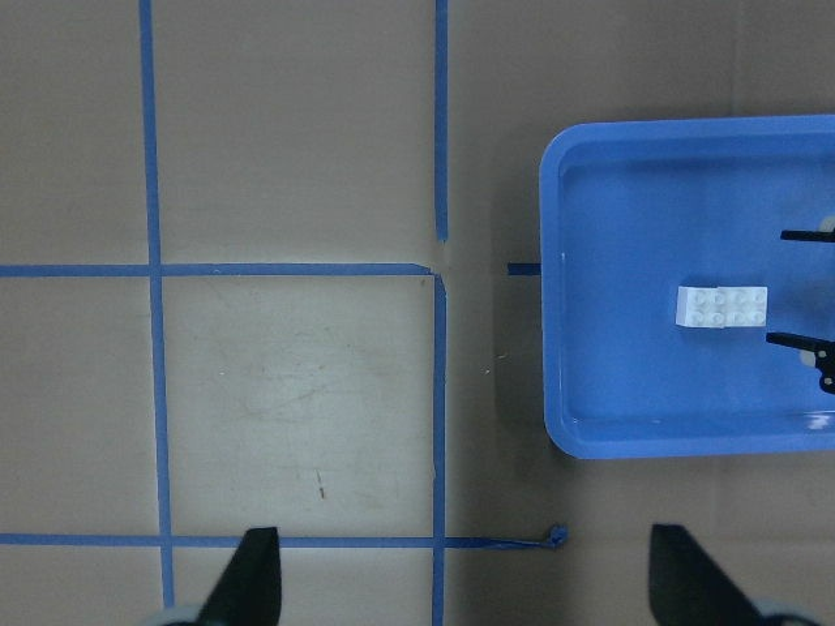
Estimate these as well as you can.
Seen from the gripper's frame, the fingertips reach the white block at (706, 307) by moving 0.216 m right, 0.027 m up and 0.336 m forward.
